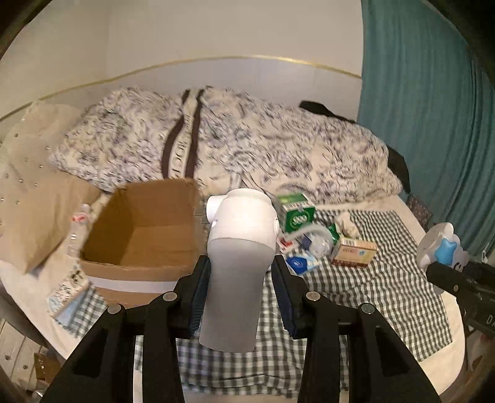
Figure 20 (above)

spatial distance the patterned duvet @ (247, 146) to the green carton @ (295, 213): 27.7 centimeters
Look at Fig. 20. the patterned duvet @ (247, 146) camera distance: 60.3 centimeters
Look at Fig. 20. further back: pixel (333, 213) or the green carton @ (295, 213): Pixel (333, 213)
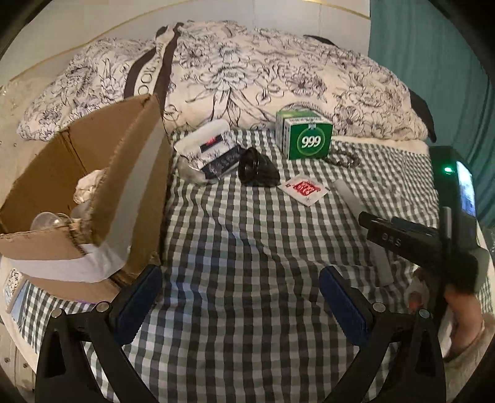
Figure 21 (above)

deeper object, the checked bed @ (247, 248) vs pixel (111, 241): The checked bed @ (247, 248)
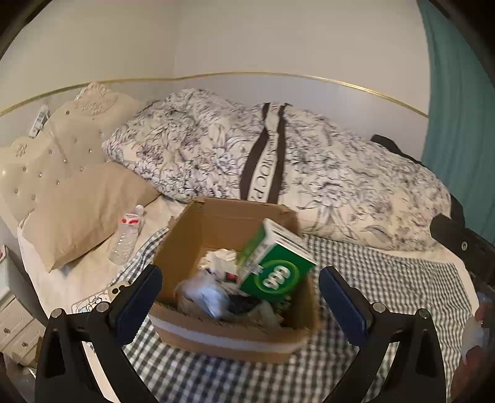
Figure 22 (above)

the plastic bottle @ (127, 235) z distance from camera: 45.1 centimeters
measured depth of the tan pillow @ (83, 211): 40.4 centimeters
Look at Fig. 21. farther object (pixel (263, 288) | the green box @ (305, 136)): The green box @ (305, 136)
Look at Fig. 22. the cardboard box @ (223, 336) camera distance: 18.5 centimeters
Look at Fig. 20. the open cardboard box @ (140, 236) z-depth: 48.0 centimeters
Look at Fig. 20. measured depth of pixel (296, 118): 71.3 centimeters
